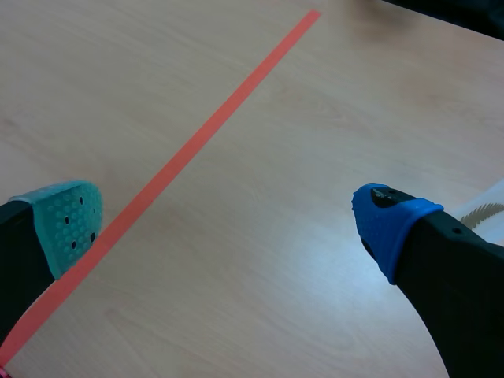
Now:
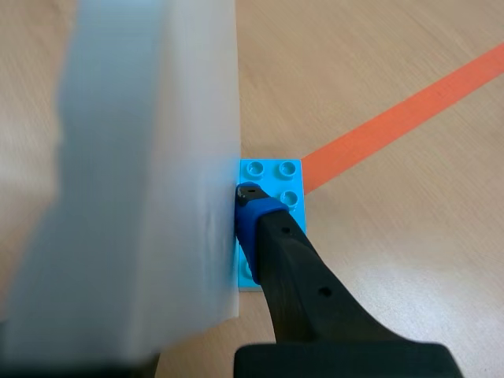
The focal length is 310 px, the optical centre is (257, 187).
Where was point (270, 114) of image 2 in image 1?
[158, 133]
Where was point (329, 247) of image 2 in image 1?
[207, 181]
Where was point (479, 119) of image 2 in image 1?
[266, 97]
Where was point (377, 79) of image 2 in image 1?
[209, 95]
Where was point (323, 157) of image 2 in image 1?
[192, 143]
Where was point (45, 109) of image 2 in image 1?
[34, 174]
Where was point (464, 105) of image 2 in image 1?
[257, 93]
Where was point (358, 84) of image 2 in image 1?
[200, 101]
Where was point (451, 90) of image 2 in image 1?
[249, 87]
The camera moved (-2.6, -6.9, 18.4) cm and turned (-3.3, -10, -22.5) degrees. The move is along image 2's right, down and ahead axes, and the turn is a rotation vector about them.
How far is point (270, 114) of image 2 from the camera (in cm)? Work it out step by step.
Match in image 1: (158, 133)
Lens distortion: small
Without the rotation = (158, 133) rotated by (3.3, 10, 22.5) degrees = (243, 94)
Disparity in x = 243 - 270 = -27 px
Pixels from centre = 243 - 257 = -14 px
Depth = (focal length * move right - pixels from centre * move ahead) / disparity = (310 * (-2.6) - (-14) * 18.4) / (-27) = (-806 - (-257.6)) / (-27) = -548.4 / (-27) = 20.3 cm
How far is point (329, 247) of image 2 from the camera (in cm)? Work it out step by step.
Match in image 1: (207, 181)
Lens distortion: small
Without the rotation = (207, 181) rotated by (3.3, 10, 22.5) degrees = (270, 156)
Disparity in y = 156 - 247 = -91 px
Pixels from centre = 156 - 187 = -31 px
Depth = (focal length * move down - pixels from centre * move ahead) / disparity = (310 * (-6.9) - (-31) * 18.4) / (-91) = (-2139 - (-570.4)) / (-91) = -1568.6 / (-91) = 17.2 cm
